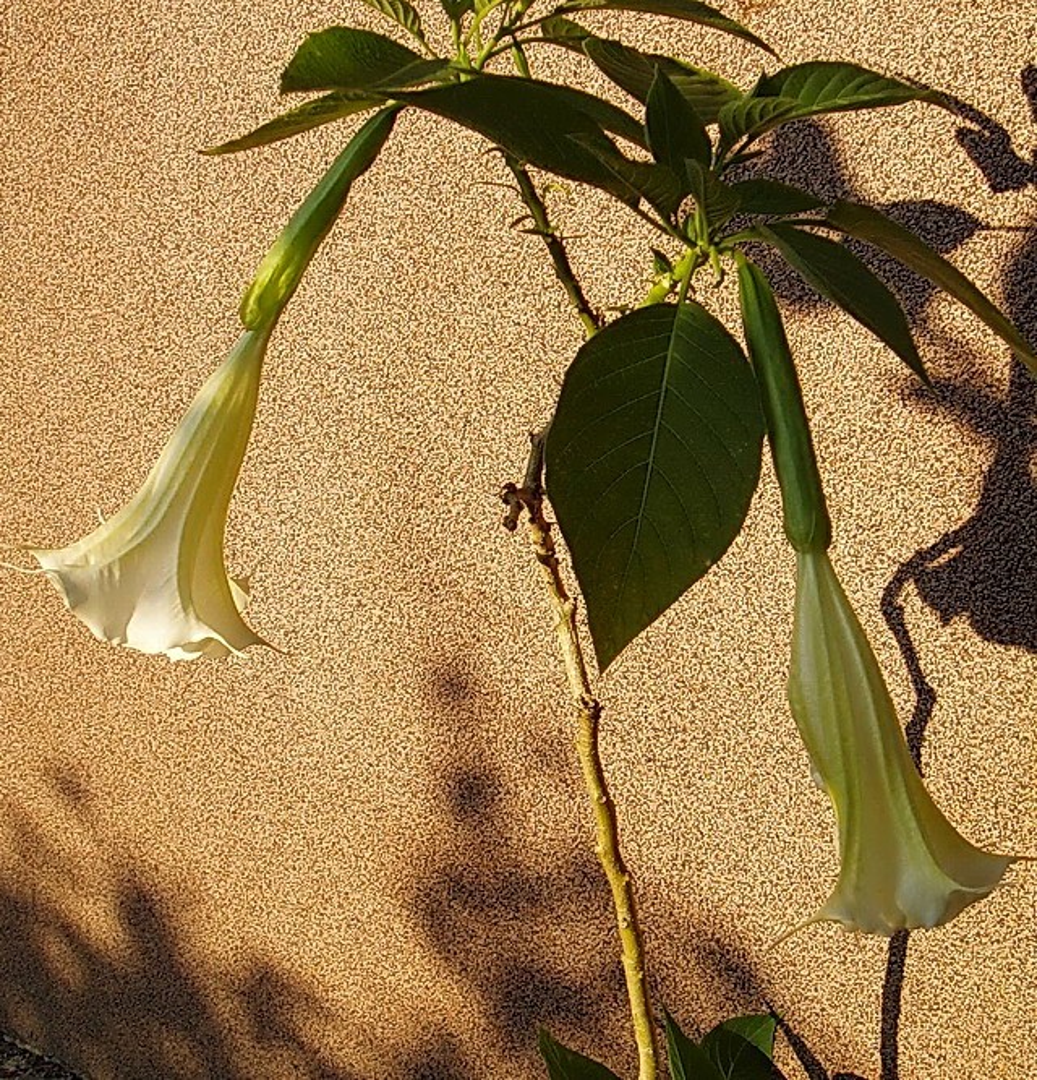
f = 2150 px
Find the bigger object: the green leaf near x=652, y=462 or the green flower tube near x=849, y=693. Tell me briefly.
It'd be the green flower tube.
For this image, determine the depth of the green leaf near x=652, y=462. Tell me briefly.
78.8 centimetres, roughly.
Measure longest side of the green calyx near x=783, y=414. Tell me briefly.
close to 11.0 centimetres
I'm about to grab the green leaf near x=652, y=462. How wide is it? Tell me briefly.
The green leaf near x=652, y=462: about 7.7 centimetres.
